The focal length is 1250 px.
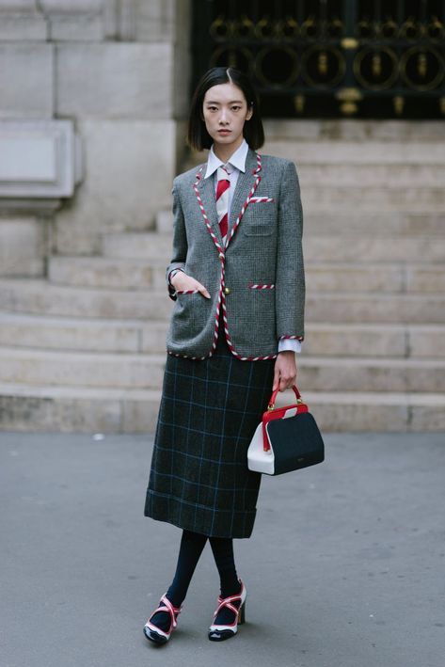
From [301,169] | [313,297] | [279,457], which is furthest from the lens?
[301,169]

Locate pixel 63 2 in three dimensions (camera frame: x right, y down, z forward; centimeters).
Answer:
(-118, -246, 928)

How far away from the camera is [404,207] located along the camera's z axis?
9.35m

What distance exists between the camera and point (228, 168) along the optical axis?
4.34 meters

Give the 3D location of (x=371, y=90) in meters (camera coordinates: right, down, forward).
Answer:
(1.26, -2.05, 10.57)

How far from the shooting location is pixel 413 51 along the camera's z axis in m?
10.5

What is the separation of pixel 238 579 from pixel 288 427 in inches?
27.5

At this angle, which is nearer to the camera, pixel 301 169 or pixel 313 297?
pixel 313 297

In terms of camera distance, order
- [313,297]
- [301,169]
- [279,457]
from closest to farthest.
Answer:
[279,457] < [313,297] < [301,169]

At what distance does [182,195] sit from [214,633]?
1.55m

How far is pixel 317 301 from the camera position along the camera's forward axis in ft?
26.9

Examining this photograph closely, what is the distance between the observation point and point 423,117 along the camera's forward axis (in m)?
11.1

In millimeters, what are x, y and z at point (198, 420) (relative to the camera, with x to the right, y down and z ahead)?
(-82, 305, 4355)

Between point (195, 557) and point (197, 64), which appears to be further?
point (197, 64)

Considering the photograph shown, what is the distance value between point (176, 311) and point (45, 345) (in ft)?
13.2

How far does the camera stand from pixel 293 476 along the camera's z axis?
6688mm

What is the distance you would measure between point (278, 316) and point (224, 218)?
391mm

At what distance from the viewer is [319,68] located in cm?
1083

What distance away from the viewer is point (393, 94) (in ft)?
34.4

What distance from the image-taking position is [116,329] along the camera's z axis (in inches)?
317

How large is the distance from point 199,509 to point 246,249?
36.0 inches

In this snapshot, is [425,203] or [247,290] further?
[425,203]

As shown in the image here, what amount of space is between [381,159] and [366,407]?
2.99m
